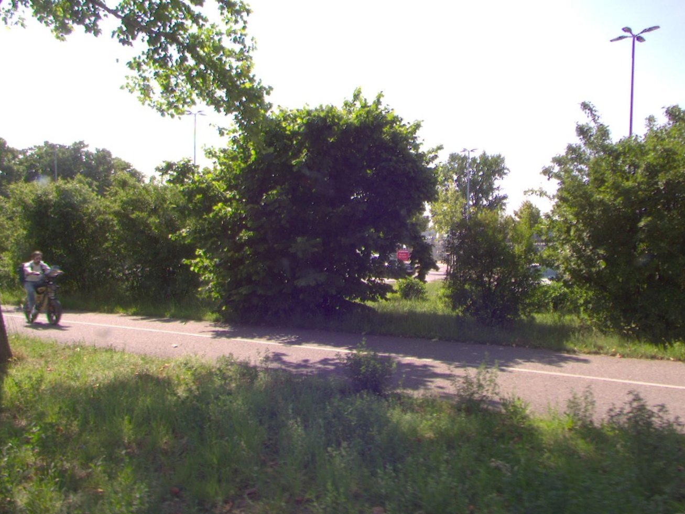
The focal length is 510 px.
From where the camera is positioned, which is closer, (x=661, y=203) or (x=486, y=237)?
(x=661, y=203)

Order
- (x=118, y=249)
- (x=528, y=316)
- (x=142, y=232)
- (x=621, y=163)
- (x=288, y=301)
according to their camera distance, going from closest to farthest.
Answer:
(x=621, y=163), (x=528, y=316), (x=288, y=301), (x=142, y=232), (x=118, y=249)

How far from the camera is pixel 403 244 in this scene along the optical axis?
12.0 metres

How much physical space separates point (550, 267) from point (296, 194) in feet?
20.6

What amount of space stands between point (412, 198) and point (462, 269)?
7.19 ft

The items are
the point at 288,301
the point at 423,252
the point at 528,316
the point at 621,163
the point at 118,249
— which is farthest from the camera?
the point at 118,249

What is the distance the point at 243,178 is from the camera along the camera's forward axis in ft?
39.1

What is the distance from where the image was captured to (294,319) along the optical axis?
11316 millimetres

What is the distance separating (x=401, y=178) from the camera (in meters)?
11.1

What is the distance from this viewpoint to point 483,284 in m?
10.6

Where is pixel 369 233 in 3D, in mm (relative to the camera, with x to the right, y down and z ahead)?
(571, -469, 10648)

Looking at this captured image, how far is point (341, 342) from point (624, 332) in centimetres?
494

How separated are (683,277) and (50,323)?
12895 mm

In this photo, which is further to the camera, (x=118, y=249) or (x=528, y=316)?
(x=118, y=249)

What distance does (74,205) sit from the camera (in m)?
17.6

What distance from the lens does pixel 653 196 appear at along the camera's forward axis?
858 centimetres

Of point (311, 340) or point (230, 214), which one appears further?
point (230, 214)

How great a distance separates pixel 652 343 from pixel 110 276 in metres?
15.5

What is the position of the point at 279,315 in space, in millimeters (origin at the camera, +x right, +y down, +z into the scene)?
(-1433, 1269, 11704)

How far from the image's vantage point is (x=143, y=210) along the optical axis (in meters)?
16.4

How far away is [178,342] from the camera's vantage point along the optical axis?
9.16 meters

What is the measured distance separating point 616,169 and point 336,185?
19.2 ft

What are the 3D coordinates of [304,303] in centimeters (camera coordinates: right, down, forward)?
(-85, 101, 1169)
